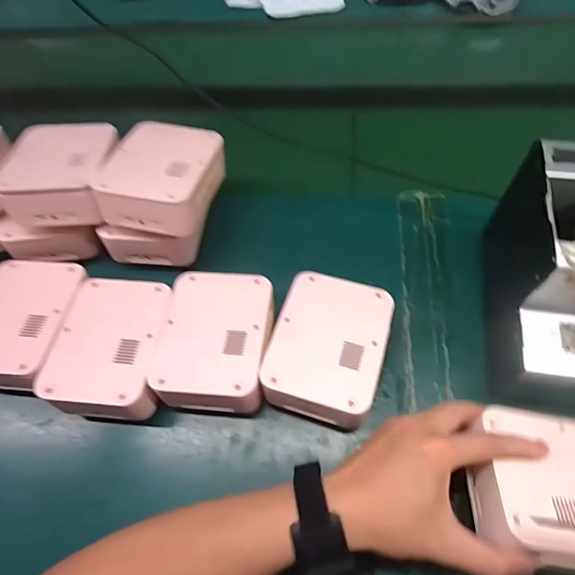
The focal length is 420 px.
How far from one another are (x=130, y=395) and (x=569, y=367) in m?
0.36

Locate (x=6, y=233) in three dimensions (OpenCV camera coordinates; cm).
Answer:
(-29.7, -5.7, 44.6)

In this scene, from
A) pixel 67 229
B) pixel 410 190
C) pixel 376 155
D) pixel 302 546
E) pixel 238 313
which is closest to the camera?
pixel 302 546

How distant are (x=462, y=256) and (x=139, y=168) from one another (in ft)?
1.16

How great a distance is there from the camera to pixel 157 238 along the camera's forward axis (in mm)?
444

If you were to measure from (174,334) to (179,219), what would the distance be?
0.364 ft

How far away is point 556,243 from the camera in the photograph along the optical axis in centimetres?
30.2

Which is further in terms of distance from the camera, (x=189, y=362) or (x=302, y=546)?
(x=189, y=362)

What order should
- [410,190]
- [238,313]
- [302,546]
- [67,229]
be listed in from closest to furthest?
[302,546] < [238,313] < [67,229] < [410,190]

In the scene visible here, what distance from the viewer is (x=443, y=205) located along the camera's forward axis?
0.51 meters

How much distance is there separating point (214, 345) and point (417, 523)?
0.21 m

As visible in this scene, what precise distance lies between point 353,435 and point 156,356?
19.6 cm

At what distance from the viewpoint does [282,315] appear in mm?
397

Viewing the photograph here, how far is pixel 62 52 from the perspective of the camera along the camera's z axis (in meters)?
1.03

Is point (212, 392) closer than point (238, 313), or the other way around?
point (212, 392)

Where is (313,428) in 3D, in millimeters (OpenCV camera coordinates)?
(25, 133, 398)

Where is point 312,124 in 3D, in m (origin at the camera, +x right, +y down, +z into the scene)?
(0.036, -0.230, 0.594)

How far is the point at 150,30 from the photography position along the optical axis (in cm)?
78.1

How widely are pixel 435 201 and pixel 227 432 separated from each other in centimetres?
35.5

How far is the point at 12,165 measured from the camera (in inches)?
16.26

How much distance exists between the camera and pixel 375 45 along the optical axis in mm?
784

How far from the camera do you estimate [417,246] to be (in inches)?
18.92

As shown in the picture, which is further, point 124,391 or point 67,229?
point 67,229
